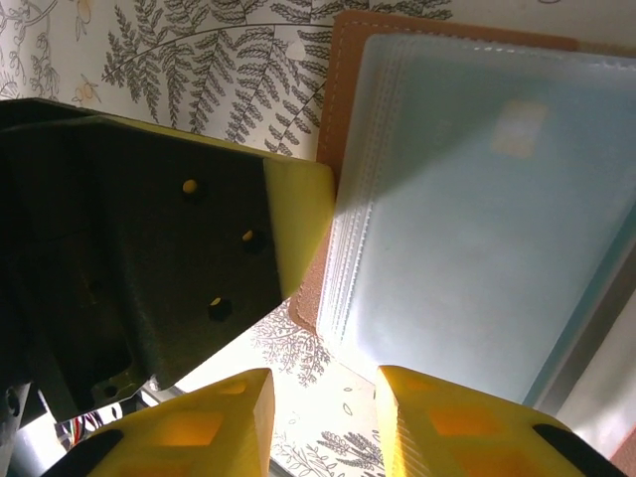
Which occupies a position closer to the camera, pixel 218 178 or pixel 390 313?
pixel 218 178

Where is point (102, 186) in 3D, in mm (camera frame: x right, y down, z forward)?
(-39, -9, 68)

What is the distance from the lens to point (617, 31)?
7.7 cm

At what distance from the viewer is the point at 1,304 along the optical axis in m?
0.067

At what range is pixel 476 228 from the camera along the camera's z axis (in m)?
0.089

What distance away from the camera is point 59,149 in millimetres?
67

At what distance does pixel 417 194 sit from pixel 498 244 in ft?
0.072

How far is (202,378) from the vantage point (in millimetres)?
206

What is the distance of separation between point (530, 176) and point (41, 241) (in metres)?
0.095

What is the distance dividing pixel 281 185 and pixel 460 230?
0.141ft

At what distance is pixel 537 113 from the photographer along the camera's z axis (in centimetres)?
7.6

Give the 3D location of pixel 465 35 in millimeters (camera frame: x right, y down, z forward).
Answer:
(34, -48, 92)

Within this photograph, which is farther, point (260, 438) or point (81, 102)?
point (81, 102)

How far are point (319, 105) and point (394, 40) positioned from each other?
3.2 cm

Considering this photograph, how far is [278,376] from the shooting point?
6.68 inches

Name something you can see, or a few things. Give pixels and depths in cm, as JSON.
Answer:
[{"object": "brown leather bifold card holder", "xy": [343, 60], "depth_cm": 10.7}, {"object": "teal plastic credit cards", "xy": [497, 199], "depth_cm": 8.5}]

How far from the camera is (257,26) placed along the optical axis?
12.3cm

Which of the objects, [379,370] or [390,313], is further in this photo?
[390,313]
